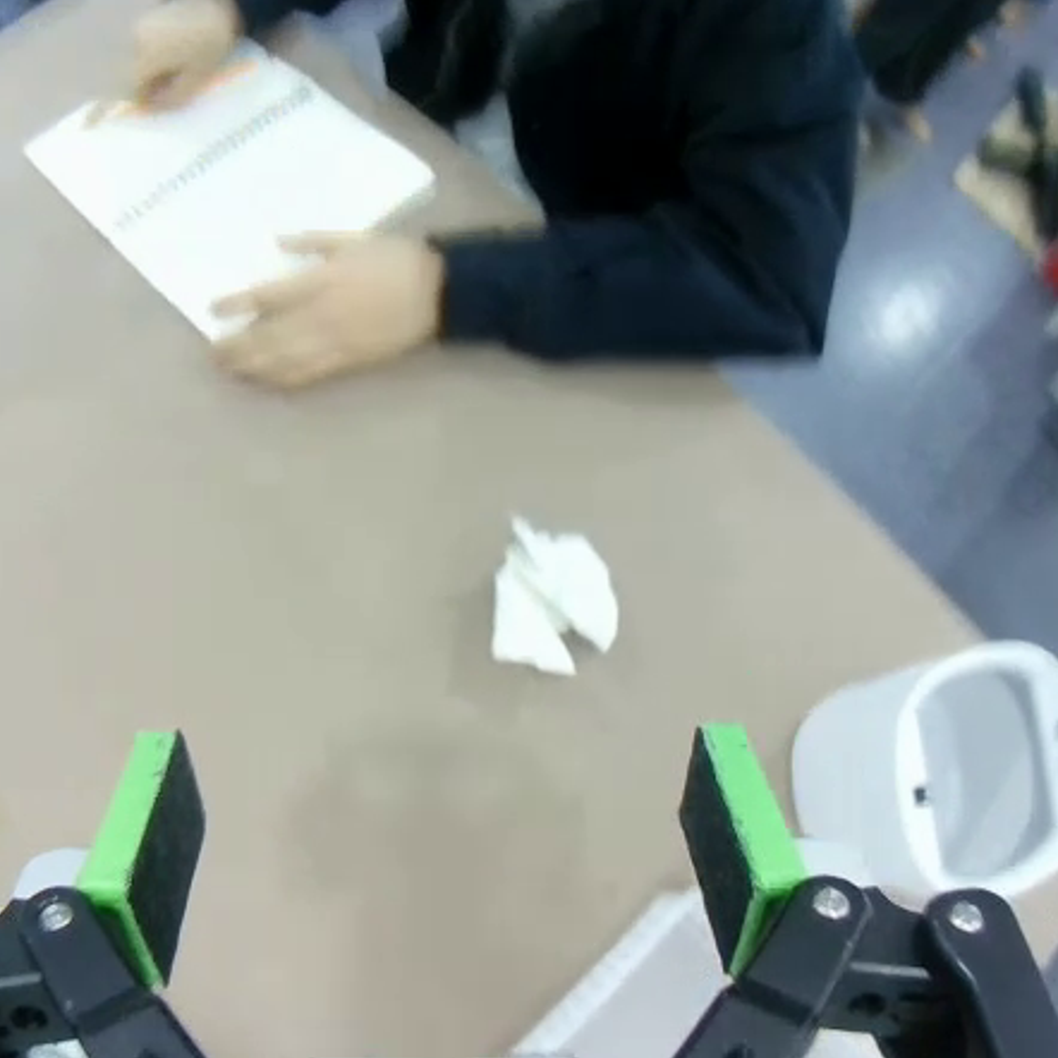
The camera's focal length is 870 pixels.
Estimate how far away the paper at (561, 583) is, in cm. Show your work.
True size ≈ 8.6 cm
Edge pixels: (540, 668), (574, 533)
Apparent size = sqrt((574 - 540)^2 + (668 - 533)^2) = 139 px
Depth = focal length * true size / apparent size = 870 * 8.6 / 139 = 53.8 cm
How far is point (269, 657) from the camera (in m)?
0.50
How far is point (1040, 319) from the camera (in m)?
1.77
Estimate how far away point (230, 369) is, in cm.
54.0
